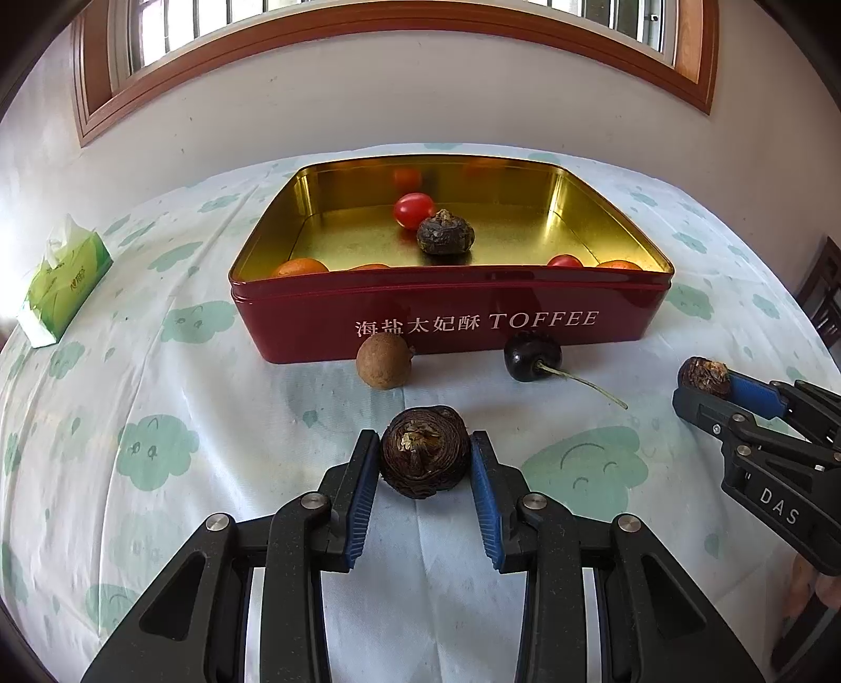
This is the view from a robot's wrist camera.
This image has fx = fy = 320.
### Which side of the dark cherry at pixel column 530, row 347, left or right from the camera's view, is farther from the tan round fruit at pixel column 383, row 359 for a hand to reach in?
Right

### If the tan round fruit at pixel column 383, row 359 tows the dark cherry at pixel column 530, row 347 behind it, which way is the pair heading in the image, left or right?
Left

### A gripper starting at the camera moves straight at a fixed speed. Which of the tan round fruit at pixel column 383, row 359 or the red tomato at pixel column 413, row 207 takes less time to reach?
The tan round fruit

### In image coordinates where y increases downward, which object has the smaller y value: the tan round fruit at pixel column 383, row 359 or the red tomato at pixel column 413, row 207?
The red tomato

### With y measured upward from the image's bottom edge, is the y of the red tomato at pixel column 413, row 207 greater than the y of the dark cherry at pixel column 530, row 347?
Yes

